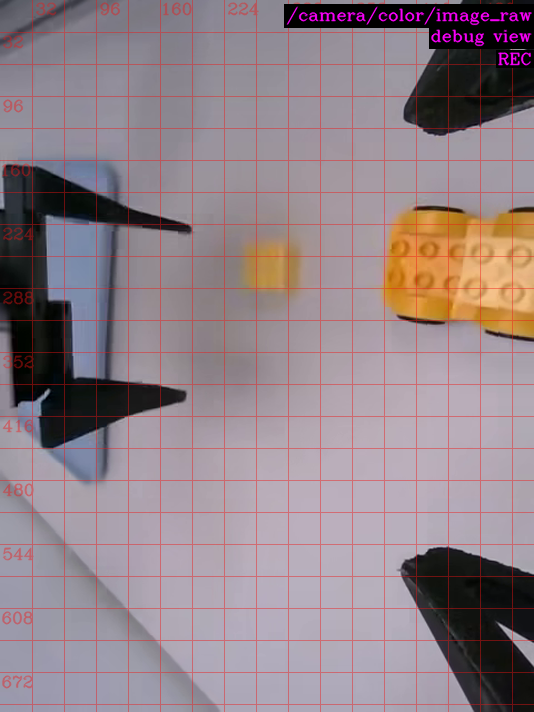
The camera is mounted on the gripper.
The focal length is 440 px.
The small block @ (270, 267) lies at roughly 30.3 cm from the camera.
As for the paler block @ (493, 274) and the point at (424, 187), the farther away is the point at (424, 187).
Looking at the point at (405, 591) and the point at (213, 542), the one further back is the point at (213, 542).
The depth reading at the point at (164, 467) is 44.3 cm.
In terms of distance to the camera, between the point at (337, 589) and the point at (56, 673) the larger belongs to the point at (56, 673).
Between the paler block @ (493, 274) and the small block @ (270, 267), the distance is 14.9 cm.
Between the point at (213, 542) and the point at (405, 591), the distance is 18.9 cm.
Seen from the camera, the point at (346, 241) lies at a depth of 28.5 cm.
